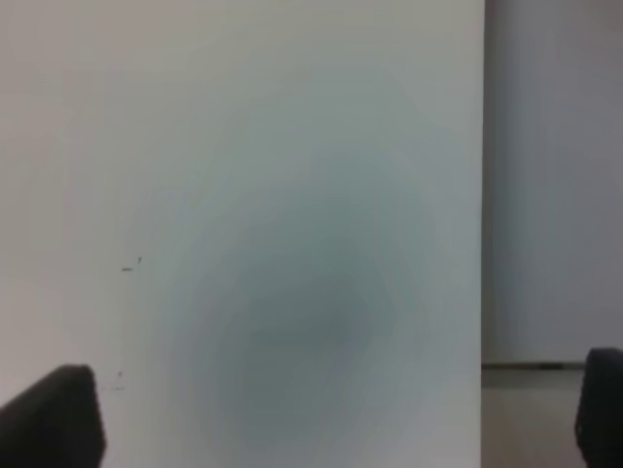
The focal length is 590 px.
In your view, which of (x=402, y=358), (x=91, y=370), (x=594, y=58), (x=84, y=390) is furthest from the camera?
(x=594, y=58)

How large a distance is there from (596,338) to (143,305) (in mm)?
414

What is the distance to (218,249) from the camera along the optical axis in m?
0.462

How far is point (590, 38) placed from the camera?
23.21 inches

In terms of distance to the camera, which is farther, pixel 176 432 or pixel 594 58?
pixel 594 58

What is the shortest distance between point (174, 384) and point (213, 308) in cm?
6.1

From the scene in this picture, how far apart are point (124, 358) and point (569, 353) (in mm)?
400

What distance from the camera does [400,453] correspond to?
0.473 metres

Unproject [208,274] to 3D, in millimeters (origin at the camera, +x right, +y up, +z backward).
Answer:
(-80, -30, -455)

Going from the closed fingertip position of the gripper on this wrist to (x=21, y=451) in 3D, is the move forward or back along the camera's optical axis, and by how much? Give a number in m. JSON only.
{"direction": "back", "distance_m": 0.029}

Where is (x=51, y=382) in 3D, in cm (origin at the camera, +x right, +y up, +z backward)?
(-4.7, -2.6, -10.7)

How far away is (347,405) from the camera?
0.468m

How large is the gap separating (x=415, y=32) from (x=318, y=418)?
36.5cm

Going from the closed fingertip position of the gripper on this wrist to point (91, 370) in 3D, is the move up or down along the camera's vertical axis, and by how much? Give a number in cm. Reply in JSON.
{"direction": "down", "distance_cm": 6.4}

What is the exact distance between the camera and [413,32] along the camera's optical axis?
0.571m

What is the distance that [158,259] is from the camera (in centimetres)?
44.5

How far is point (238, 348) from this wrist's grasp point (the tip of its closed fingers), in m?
0.340

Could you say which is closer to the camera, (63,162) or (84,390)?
(84,390)

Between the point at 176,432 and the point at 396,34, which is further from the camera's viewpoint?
the point at 396,34

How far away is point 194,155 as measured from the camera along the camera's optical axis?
0.471 metres

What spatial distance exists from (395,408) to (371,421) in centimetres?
2.4

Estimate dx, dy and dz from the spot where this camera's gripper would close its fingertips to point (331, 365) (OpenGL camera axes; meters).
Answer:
(0.012, -0.073, -0.351)

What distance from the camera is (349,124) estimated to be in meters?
0.525

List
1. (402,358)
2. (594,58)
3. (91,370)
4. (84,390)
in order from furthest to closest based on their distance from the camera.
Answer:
1. (594,58)
2. (402,358)
3. (91,370)
4. (84,390)

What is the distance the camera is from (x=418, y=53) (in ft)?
1.861

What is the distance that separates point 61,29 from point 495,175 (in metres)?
0.403

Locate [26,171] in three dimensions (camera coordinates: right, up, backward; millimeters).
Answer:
(-205, 45, -427)
